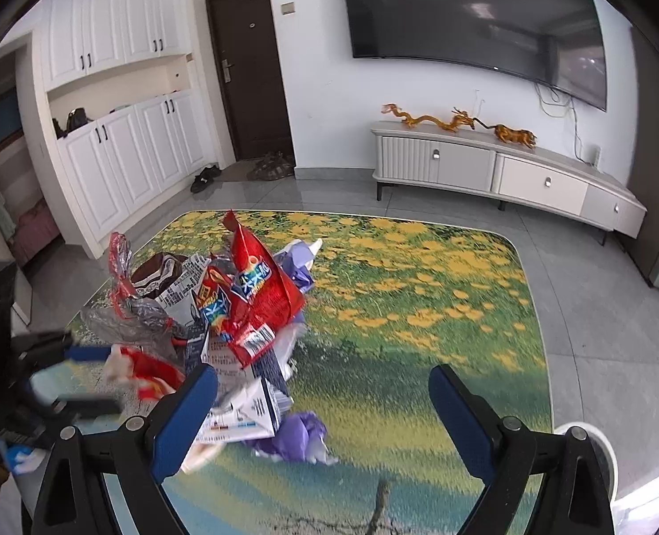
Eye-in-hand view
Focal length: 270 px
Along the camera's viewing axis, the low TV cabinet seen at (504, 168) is 109.1 cm out.
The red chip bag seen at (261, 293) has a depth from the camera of 17.3 cm.
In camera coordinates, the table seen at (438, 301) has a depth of 24.6 cm.
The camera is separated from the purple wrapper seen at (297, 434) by 12.9 cm.
